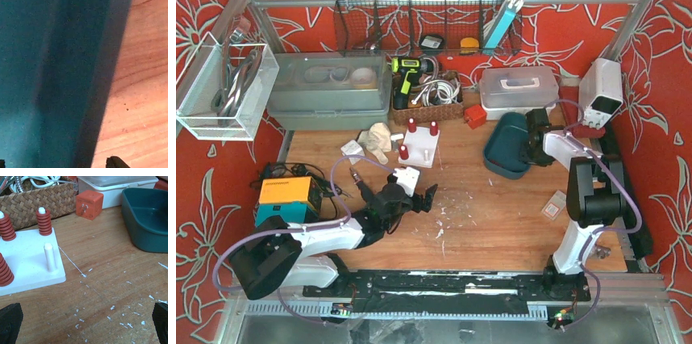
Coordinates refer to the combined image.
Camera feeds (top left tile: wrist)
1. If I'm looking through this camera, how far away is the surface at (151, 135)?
14.0 centimetres
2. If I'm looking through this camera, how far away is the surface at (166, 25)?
13.6 centimetres
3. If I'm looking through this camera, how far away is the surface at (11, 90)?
12.1 centimetres
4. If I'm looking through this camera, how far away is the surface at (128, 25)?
13.2 centimetres
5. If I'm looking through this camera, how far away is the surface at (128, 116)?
13.7 centimetres
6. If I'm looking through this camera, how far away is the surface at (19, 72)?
12.0 centimetres
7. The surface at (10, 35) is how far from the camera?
11.8 centimetres
